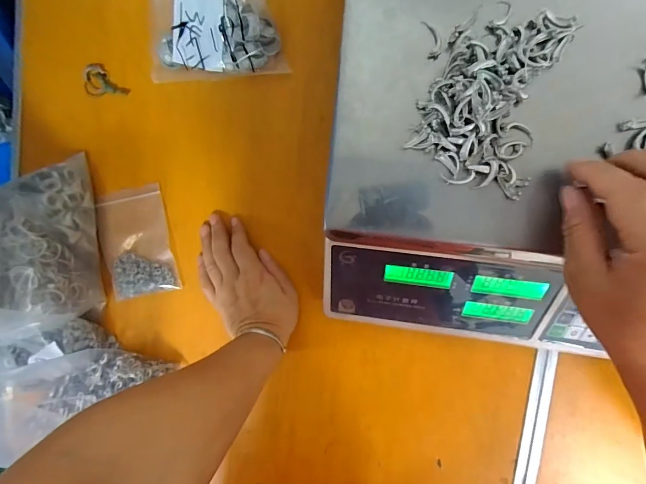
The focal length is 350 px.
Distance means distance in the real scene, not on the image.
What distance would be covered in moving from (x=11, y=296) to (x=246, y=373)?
0.766ft

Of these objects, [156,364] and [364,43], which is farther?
[156,364]

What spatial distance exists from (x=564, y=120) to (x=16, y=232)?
459 millimetres

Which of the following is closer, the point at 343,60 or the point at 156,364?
the point at 343,60

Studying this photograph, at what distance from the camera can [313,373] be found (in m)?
0.393

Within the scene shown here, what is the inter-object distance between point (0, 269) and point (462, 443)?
485 millimetres

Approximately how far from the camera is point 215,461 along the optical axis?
23.5 centimetres

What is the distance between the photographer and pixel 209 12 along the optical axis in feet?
1.055

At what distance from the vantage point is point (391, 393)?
1.254 feet

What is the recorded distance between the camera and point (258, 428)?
1.328 feet

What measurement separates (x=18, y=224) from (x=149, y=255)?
11.5 cm

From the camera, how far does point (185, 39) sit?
33.6 centimetres

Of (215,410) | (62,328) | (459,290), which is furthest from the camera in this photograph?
(62,328)

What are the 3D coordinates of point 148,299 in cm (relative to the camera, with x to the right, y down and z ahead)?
(-19.9, 6.5, 39.9)

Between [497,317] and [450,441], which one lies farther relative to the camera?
[450,441]

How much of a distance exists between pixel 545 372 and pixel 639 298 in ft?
0.700

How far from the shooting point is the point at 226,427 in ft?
0.819

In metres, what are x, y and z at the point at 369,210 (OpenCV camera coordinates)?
(0.035, -0.024, 0.262)

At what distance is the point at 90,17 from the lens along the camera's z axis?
1.176 ft

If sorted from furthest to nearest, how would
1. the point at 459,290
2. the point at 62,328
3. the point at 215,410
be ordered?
the point at 62,328, the point at 459,290, the point at 215,410

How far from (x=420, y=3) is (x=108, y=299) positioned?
1.377 feet

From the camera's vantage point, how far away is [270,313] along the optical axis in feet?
1.164

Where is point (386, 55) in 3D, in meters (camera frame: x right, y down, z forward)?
(0.044, -0.131, 0.246)
